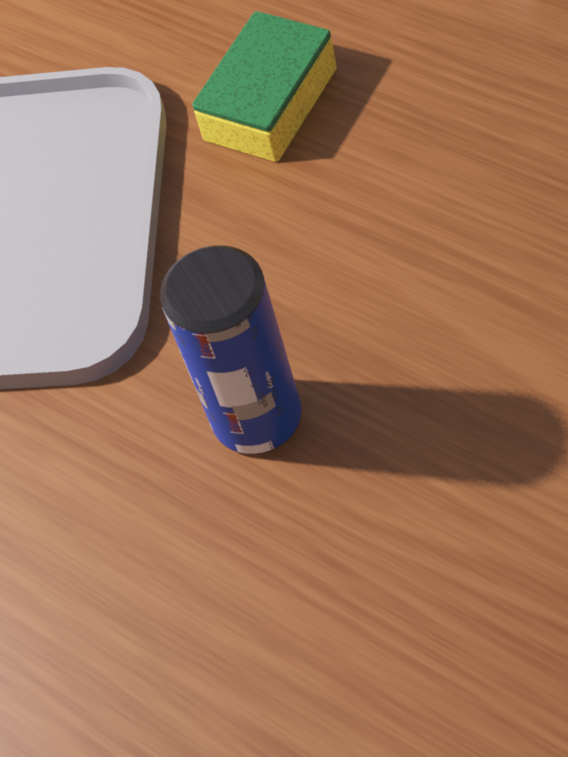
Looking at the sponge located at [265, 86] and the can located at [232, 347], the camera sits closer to the can.
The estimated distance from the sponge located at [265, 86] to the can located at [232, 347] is 259 millimeters.
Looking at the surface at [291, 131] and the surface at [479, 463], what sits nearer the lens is the surface at [479, 463].
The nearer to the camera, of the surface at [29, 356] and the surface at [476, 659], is the surface at [476, 659].
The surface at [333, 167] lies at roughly 902 millimeters from the camera.
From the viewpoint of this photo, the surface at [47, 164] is 938 millimeters away.
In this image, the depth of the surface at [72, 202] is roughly 918 millimeters.
